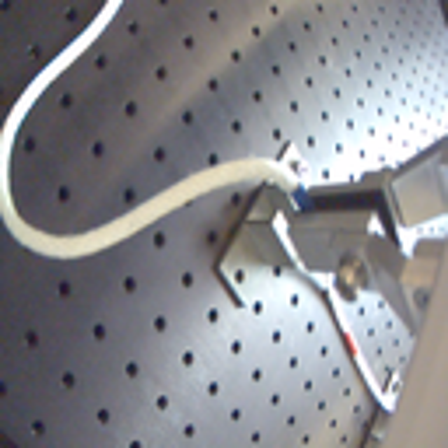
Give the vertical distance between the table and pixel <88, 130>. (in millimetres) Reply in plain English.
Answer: Relative to the table, the height of pixel <88, 130> is 0 millimeters.
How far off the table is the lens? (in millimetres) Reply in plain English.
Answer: The lens's height over the table is 177 millimeters.
